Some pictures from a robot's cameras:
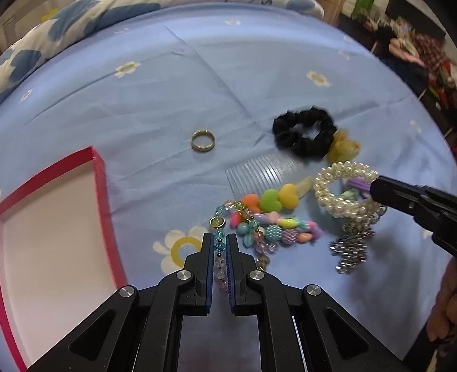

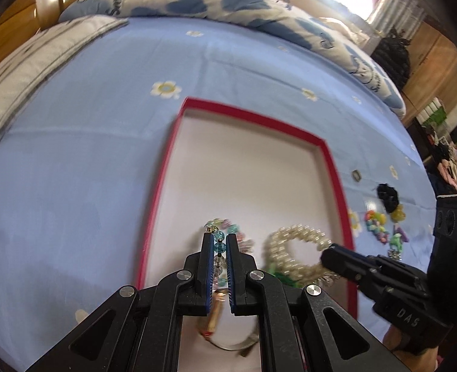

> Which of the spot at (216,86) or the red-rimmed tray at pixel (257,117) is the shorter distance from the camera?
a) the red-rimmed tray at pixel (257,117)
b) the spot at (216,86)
a
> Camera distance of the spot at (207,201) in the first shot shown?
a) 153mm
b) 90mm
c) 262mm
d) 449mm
a
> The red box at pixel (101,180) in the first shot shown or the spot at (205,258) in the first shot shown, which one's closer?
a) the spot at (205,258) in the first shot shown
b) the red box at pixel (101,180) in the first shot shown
a
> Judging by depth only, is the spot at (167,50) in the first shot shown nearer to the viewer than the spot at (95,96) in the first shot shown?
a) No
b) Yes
a
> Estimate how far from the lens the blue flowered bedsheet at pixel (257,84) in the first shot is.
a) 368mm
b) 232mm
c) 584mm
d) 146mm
b
